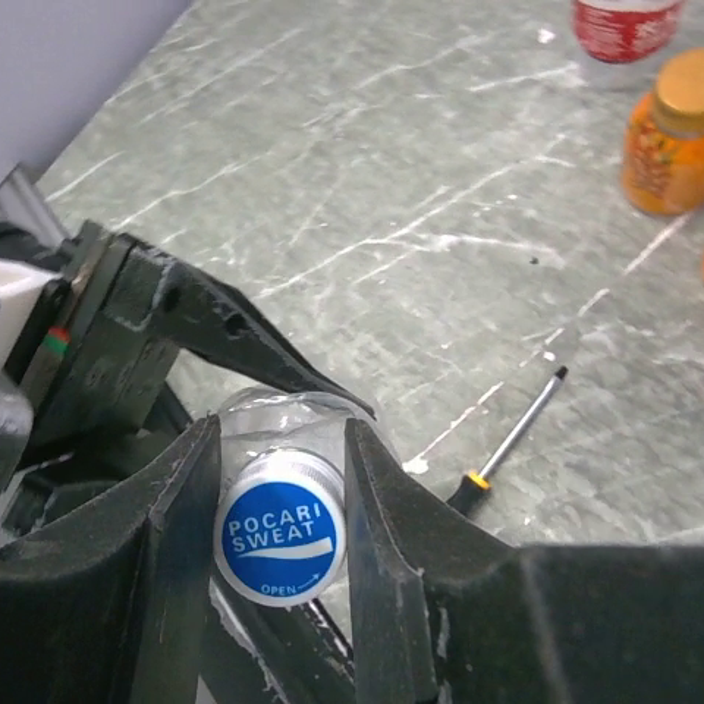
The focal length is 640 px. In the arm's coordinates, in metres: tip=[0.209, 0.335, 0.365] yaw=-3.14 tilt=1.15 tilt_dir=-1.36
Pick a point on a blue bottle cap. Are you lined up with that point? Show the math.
Blue bottle cap: at (279, 539)
Where the gripper would land if lowered straight down: (504, 477)
Offset right in the picture ≈ 0.004 m
Offset up in the picture ≈ -0.024 m
Picture right, in the arm's axes = (cos(yaw), sin(yaw)) = (cos(-3.14), sin(-3.14)) = (-1.000, -0.002)
Picture up, in the arm's axes = (-sin(yaw), cos(yaw)) = (0.002, -1.000)
Move = offset right × picture right + offset up × picture up = 0.004 × (-1.000, -0.002) + (-0.024) × (0.002, -1.000) = (-0.004, 0.024) m
New position = tip + move = (0.209, 0.335) + (-0.004, 0.024) = (0.205, 0.359) m
Distance to move = √((-0.004)² + 0.024²) = 0.024 m
Lined up (within 0.02 m)? 0.024 ≥ 0.02, so no
